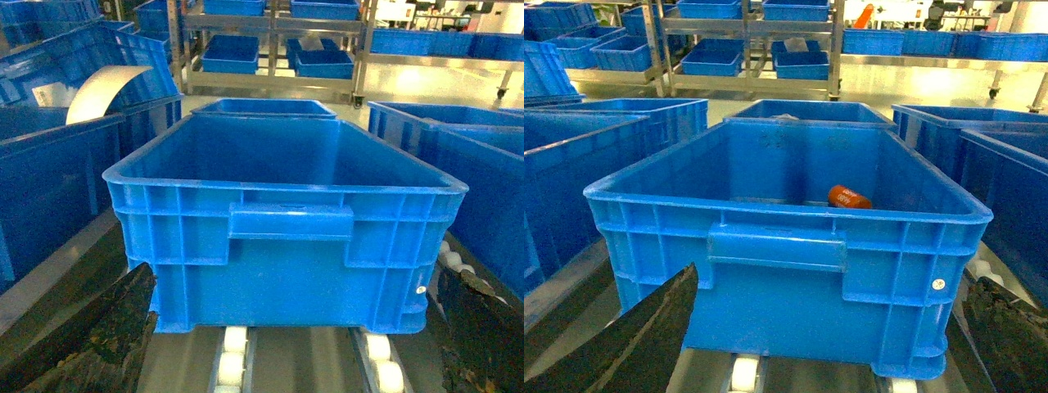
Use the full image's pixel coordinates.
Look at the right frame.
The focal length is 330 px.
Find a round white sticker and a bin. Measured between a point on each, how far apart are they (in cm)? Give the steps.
Round white sticker: at (936, 283), depth ≈ 26.4 cm
Bin: at (770, 222), depth ≈ 24.6 cm
Gap in the image plane ≈ 14.2 cm
Depth gap = 26.4 − 24.6 = 1.8 cm
Straight-line distance = √(gap in the image plane² + depth gap²) = √(14.2² + 1.8²) = 14.3 cm
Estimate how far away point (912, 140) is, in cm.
86.3
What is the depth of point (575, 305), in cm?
37.5
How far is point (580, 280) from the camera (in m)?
0.387
